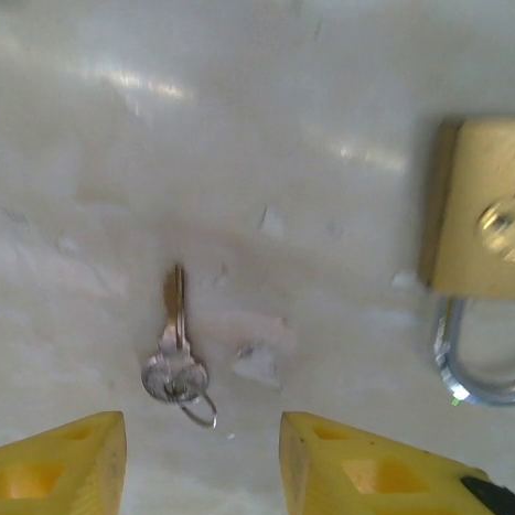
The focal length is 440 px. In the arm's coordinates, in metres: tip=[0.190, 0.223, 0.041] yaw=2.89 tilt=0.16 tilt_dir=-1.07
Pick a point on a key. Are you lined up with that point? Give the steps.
Key: at (174, 351)
Going straight down, the gripper lands at: (214, 351)
Gap right in the picture: about -0.011 m
Gap up in the picture: about 0.000 m
Picture right, in the arm's axes = (cos(yaw), sin(yaw)) = (cos(2.89), sin(2.89)) = (-0.969, 0.249)
Picture up, in the arm's axes = (-sin(yaw), cos(yaw)) = (-0.249, -0.969)
Move = gap right * picture right + gap up * picture up = -0.011 * (-0.969, 0.249) + 0.000 * (-0.249, -0.969) = (0.011, -0.003) m
New position = tip + move = (0.190, 0.223) + (0.011, -0.003) = (0.201, 0.220) m
Length of the move = sqrt(0.011^2 + (-0.003)^2) = 0.011 m
Lined up (within 0.02 m)? 0.011 < 0.02, so yes
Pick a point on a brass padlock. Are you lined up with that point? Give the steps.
Brass padlock: at (492, 210)
Going straight down, the gripper lands at: (214, 351)
Gap right in the picture: about 0.061 m
Gap up in the picture: about 0.046 m
Picture right, in the arm's axes = (cos(yaw), sin(yaw)) = (cos(2.89), sin(2.89)) = (-0.969, 0.249)
Picture up, in the arm's axes = (-sin(yaw), cos(yaw)) = (-0.249, -0.969)
Move = gap right * picture right + gap up * picture up = 0.061 * (-0.969, 0.249) + 0.046 * (-0.249, -0.969) = (-0.071, -0.029) m
New position = tip + move = (0.190, 0.223) + (-0.071, -0.029) = (0.119, 0.194) m
Length of the move = sqrt((-0.071)^2 + (-0.029)^2) = 0.077 m
Lined up (within 0.02 m)? 0.077 >= 0.02, so no
